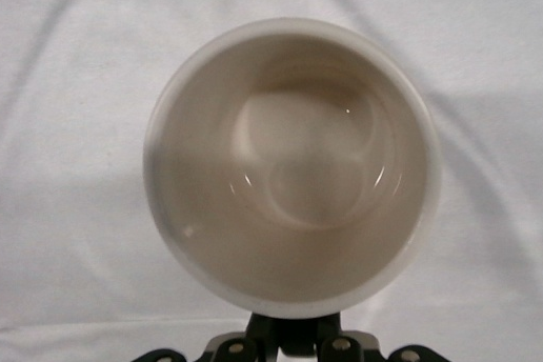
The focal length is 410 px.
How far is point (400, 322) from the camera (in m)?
0.32
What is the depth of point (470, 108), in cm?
29.8
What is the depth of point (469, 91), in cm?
29.7
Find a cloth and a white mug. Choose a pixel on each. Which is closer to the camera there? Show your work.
Cloth: pixel (518, 15), depth ~ 29.0 cm
White mug: pixel (292, 159), depth ~ 19.9 cm
Depths: 19.9 < 29.0
Closer: white mug
